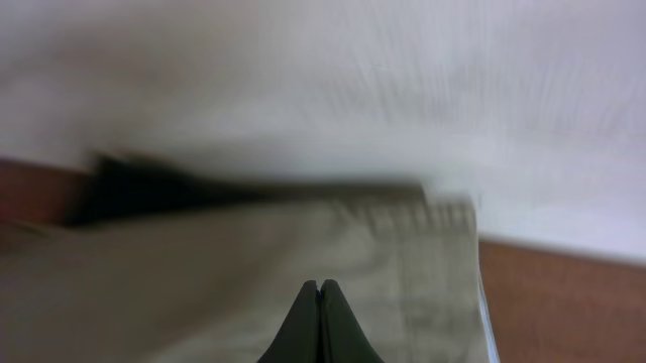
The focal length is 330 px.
Q: What is the depth value of pixel <46, 74>? Give it in centimeters.
A: It's about 18 cm away.
Q: What is the depth value of pixel <548, 199>? Give it in centimeters.
A: It's about 19 cm away.
Q: What is the depth value of pixel <555, 78>? Give it in centimeters.
A: It's about 12 cm away.
Q: What is the depth value of pixel <503, 333>? Give it in centimeters.
A: It's about 22 cm away.
Q: What is the depth value of pixel <580, 343>? Give it in centimeters.
A: It's about 21 cm away.
Q: What is the depth value of pixel <234, 172>? Give it in centimeters.
A: It's about 24 cm away.
